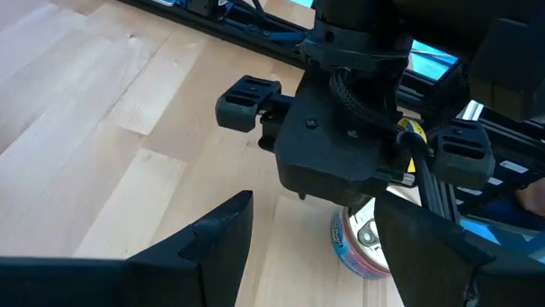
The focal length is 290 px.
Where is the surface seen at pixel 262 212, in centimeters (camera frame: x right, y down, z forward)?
(-0.9, 5.4, 26.9)

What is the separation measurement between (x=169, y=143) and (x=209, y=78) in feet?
0.342

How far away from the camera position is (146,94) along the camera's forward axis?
12.07 inches

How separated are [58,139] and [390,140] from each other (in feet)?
0.878

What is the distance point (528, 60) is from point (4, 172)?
1.063 ft

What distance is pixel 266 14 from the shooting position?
0.413 m

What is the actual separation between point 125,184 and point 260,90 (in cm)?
14.5

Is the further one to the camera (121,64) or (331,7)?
(121,64)

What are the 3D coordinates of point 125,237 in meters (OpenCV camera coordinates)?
(-0.113, 0.064, 0.225)

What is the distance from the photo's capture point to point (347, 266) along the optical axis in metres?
0.261

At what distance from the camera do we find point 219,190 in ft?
0.881

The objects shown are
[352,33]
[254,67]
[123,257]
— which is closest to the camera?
[352,33]

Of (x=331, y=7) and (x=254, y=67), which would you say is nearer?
(x=331, y=7)

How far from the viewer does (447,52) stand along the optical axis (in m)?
0.134

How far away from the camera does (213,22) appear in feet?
1.257

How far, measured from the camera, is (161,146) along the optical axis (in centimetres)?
27.8

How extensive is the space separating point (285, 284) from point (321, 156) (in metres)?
0.149

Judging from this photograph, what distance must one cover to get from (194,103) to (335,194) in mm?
225

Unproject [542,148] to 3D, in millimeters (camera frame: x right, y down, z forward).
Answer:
(366, -6, 381)

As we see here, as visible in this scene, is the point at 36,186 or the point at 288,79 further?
the point at 288,79

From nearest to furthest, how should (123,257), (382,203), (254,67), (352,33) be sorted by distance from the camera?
(382,203) → (352,33) → (123,257) → (254,67)

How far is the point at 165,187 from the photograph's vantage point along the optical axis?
256 mm

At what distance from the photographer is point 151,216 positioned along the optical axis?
0.783ft
